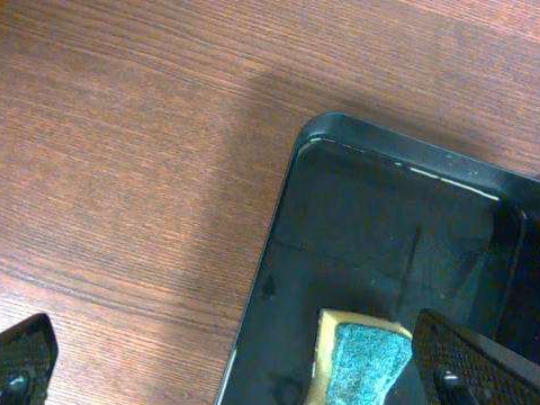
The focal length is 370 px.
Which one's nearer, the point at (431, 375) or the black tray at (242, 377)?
the point at (431, 375)
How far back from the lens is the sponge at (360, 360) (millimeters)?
223 mm
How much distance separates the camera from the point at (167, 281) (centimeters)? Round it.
24 cm
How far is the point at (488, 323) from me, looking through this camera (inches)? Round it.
11 in
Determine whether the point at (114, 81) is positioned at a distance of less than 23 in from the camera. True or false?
true
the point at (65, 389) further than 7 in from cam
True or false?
true
